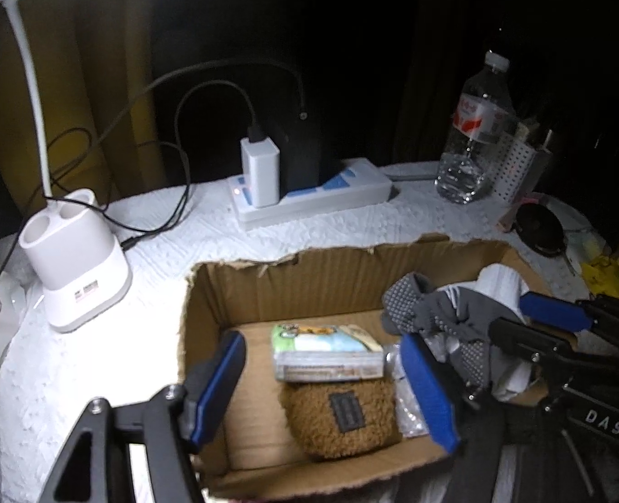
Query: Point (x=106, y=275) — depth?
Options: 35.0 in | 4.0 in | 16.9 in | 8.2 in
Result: 8.2 in
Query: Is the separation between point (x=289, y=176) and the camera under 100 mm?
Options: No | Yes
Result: No
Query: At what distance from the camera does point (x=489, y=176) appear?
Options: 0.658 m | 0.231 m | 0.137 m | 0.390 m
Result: 0.390 m
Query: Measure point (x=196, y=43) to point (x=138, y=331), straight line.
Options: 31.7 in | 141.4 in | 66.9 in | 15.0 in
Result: 15.0 in
